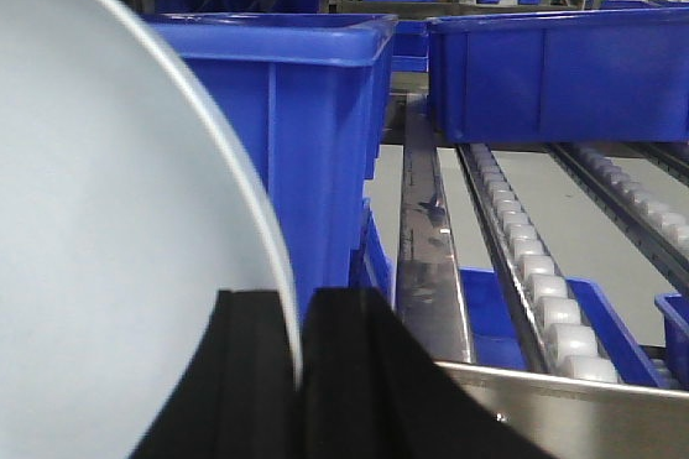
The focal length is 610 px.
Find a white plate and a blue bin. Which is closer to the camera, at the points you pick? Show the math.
White plate: at (83, 202), depth ≈ 14.9 cm
Blue bin: at (599, 76), depth ≈ 82.4 cm
Compare the depths: 14.9 < 82.4
Closer: white plate
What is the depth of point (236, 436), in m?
0.077
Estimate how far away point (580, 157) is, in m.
0.824
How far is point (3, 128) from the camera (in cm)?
14.8
